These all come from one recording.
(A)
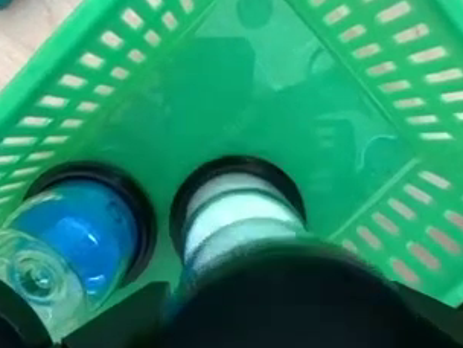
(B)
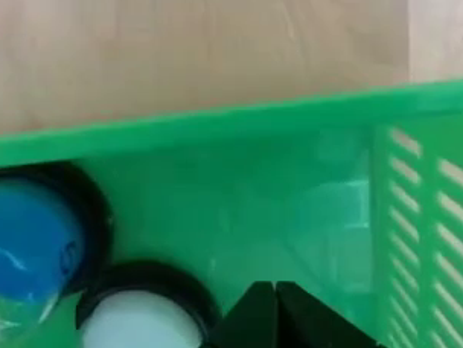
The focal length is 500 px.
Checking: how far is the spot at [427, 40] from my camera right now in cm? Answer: 12.5 centimetres
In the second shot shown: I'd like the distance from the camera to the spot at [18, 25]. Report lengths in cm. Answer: 13.1 centimetres
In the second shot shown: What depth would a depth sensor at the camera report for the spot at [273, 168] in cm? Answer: 13.8 centimetres
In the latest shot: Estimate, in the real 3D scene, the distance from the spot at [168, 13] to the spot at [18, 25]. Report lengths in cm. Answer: 4.0 centimetres
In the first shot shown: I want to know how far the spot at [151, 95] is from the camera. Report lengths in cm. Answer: 17.0 centimetres
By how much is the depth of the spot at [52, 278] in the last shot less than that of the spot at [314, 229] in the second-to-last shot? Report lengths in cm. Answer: 5.5 centimetres
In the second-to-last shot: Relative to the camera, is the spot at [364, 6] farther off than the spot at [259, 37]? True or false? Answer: false
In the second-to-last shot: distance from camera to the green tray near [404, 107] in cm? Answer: 16.3 centimetres
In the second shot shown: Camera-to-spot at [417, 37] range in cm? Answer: 12.5 centimetres
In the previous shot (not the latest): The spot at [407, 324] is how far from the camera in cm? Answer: 7.4 centimetres
